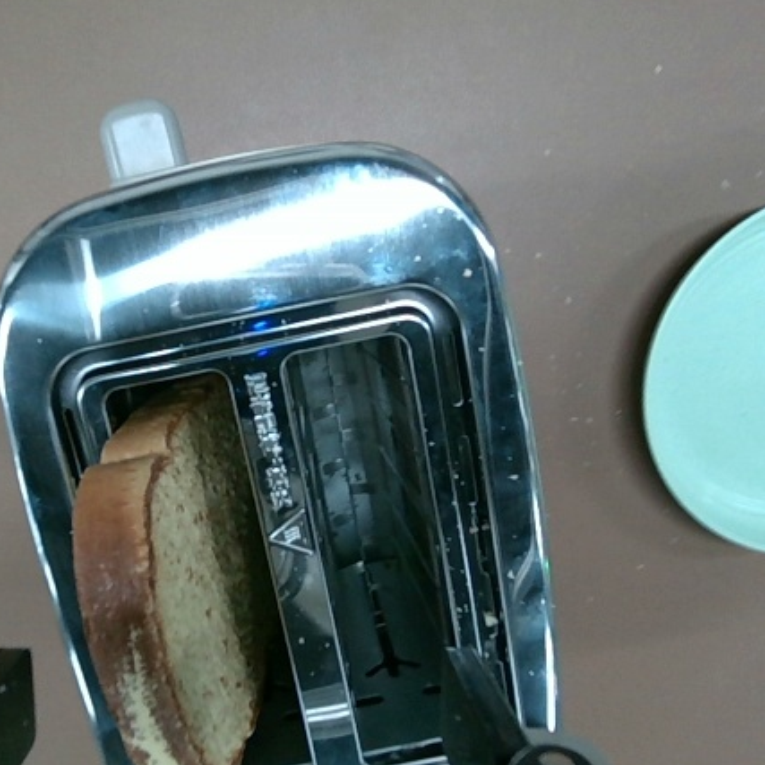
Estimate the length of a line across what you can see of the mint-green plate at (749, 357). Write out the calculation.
Real size ≈ 18.0 cm
Edge pixels: (747, 219), (747, 547)
Size in the image = 547 - 219 = 328 px
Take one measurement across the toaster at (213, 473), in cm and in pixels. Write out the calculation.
Real size ≈ 15.0 cm
Edge pixels: (25, 503), (530, 423)
Size in the image = √((530 - 25)² + (503 - 423)²) = 511 px
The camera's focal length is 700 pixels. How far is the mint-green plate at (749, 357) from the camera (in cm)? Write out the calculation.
Depth = focal length × real size / size in the image = 700 × 18.0 / 328 = 38.4 cm
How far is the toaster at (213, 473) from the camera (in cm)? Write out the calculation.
Depth = focal length × real size / size in the image = 700 × 15.0 / 511 = 20.5 cm
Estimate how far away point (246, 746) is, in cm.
22.5
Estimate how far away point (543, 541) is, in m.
0.210
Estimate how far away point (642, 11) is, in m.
0.350
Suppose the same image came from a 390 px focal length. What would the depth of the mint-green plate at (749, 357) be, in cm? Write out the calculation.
Depth = focal length × real size / size in the image = 390 × 18.0 / 328 = 21.4 cm
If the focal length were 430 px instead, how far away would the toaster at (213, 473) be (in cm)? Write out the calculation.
Depth = focal length × real size / size in the image = 430 × 15.0 / 511 = 12.6 cm
